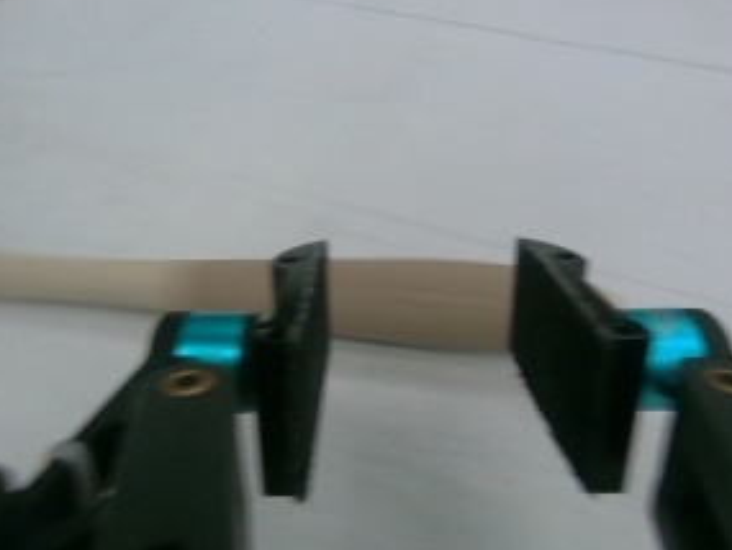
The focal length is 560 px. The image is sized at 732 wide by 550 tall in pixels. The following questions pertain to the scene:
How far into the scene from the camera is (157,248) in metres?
0.180

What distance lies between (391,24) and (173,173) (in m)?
0.128

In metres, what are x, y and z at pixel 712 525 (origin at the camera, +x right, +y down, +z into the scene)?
(0.039, 0.028, 0.063)

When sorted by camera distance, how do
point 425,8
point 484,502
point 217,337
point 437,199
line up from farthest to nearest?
point 425,8
point 437,199
point 484,502
point 217,337

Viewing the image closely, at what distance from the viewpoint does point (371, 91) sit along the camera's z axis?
0.227 m

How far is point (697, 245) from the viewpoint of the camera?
0.174 m

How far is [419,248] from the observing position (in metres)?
0.177

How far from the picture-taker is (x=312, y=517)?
0.130m

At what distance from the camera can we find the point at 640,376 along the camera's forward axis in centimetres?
7.2

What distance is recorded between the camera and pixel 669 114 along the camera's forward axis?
0.213m

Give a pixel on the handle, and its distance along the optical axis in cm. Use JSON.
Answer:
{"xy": [78, 276], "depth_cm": 17.3}

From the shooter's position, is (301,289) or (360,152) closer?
(301,289)

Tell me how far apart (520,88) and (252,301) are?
14.2cm

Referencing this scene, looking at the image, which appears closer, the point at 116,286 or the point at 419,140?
the point at 116,286

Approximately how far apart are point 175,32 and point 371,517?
234mm

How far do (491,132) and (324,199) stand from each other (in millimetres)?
70

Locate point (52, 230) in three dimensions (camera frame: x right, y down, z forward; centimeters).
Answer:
(-10.5, -1.5, 18.6)

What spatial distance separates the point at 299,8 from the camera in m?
0.270
